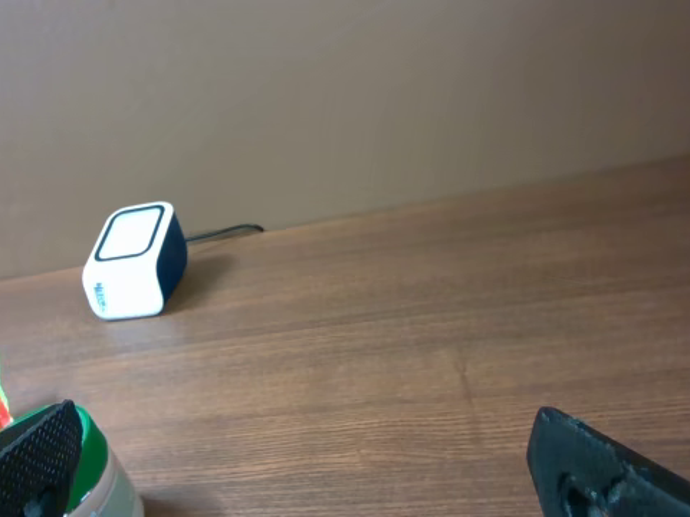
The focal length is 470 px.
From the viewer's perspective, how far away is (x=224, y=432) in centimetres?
32.8

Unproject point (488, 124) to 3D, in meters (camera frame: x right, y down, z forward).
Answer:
(0.168, -0.159, 0.567)

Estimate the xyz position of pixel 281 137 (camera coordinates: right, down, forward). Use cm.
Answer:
(-7.9, -14.9, 56.8)

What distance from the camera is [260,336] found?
423 millimetres

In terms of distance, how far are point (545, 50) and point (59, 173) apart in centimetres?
60.8

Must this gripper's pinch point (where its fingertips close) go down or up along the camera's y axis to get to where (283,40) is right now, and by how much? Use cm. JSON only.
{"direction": "up", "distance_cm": 27.8}

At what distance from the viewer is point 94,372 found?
0.418 m

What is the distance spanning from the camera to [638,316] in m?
0.362

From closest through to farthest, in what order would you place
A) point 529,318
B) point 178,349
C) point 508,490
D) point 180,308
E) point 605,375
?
point 508,490
point 605,375
point 529,318
point 178,349
point 180,308

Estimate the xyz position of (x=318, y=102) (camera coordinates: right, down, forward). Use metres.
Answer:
(-0.032, -0.184, 0.549)

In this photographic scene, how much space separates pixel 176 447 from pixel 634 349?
0.326m

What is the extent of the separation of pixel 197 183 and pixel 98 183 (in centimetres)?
13.4

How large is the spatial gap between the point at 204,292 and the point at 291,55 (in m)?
0.285

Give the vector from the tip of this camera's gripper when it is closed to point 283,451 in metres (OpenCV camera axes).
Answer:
(-0.032, 0.093, 0.211)

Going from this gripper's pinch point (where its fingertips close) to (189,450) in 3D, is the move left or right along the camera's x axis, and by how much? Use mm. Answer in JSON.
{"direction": "left", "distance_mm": 101}

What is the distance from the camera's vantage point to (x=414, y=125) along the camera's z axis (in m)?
0.566

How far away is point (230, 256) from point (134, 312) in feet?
0.462

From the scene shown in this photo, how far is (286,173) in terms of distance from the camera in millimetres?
590

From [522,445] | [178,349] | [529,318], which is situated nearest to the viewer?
[522,445]

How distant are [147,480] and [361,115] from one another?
437 millimetres

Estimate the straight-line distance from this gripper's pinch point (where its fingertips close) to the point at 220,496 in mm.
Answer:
231

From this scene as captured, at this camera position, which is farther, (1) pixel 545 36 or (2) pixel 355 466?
(1) pixel 545 36

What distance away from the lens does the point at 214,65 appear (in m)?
0.524

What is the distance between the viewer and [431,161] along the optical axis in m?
0.587

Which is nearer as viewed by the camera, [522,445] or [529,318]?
[522,445]

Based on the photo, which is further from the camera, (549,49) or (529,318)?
(549,49)

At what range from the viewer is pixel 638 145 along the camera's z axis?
58.4 centimetres
